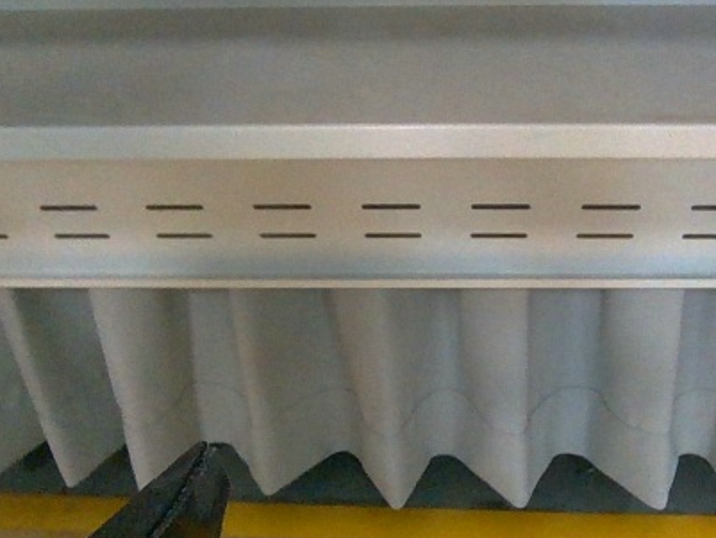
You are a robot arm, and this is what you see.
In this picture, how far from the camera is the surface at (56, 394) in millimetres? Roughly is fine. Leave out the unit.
787
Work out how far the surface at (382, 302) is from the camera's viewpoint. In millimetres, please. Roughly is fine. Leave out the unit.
668
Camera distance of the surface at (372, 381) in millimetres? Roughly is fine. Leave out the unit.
710
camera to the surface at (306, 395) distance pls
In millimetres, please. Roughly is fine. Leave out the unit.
771
